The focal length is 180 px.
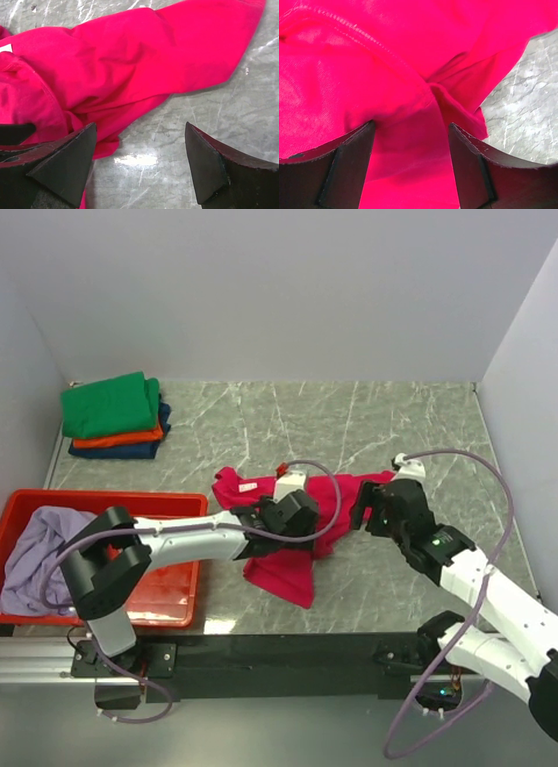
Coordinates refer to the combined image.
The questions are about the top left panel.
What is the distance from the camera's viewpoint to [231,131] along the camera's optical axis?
0.229 m

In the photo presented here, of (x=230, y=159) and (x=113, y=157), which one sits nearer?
(x=230, y=159)

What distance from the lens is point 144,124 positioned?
263 millimetres

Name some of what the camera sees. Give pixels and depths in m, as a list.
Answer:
- shirt (133, 56): 0.241 m

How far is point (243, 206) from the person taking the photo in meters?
0.061

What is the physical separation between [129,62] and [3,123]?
0.202 m

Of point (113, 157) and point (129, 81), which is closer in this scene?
point (129, 81)

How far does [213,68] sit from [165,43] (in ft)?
0.221

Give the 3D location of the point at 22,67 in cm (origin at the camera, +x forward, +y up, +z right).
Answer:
(27.0, 5.5, -17.2)

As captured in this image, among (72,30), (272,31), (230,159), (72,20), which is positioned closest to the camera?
(230,159)

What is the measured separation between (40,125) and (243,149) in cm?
27.5

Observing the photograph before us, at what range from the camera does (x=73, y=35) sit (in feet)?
0.863

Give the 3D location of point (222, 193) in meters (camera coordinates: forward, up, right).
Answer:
(0.074, -0.038, 0.035)

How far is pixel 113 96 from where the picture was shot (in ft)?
0.834

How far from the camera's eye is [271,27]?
220mm

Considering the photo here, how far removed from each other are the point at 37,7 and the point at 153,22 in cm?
23.3

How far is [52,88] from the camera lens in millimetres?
256

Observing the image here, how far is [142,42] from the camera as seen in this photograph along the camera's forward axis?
0.234 metres
